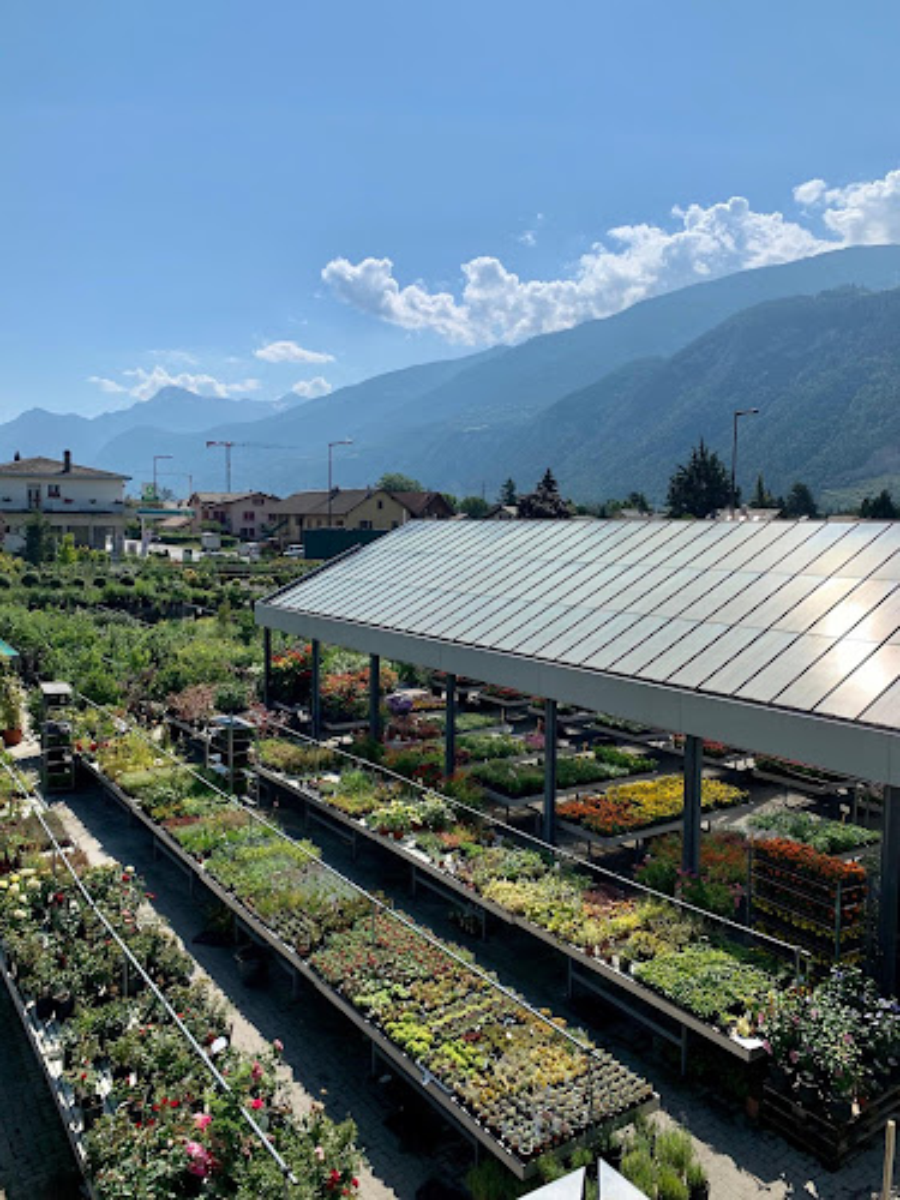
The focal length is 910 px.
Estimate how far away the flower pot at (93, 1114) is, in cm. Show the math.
Endpoints: (90, 1097), (92, 1128)
True size ≈ 26.5 cm
Size in pixels = √((92 − 90)² + (1128 − 1097)²) = 31 px
Distance = focal length × true size / size in pixels = 910 × 26.5 / 31 = 777.9 cm
